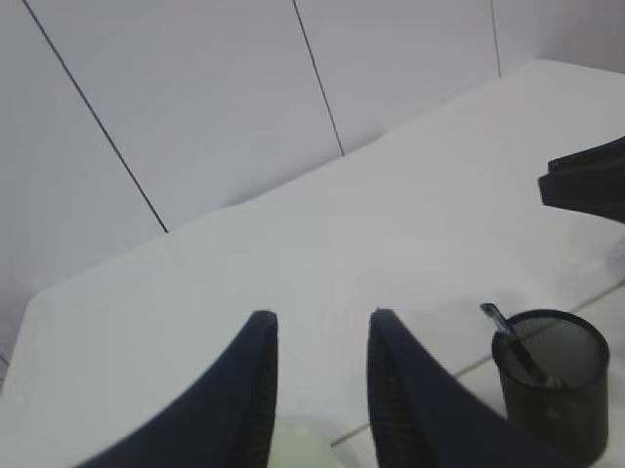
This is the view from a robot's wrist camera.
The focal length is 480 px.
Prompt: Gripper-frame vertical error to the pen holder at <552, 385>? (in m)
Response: It's 0.193 metres down in the gripper's frame.

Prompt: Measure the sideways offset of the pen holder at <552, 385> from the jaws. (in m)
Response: It's 0.188 metres right.

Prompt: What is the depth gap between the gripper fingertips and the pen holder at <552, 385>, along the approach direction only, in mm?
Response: Approximately 216 millimetres.

